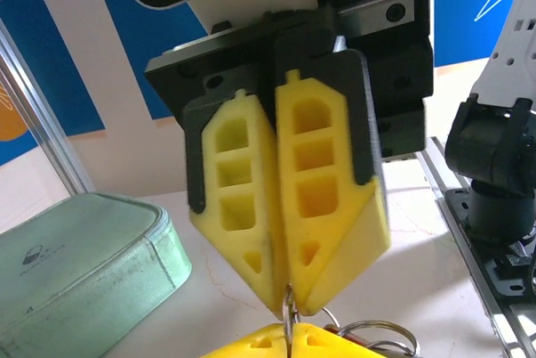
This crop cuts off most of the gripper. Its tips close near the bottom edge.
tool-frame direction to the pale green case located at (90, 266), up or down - down
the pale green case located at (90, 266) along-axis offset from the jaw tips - 22.4 cm
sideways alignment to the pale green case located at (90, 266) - left by 20.2 cm
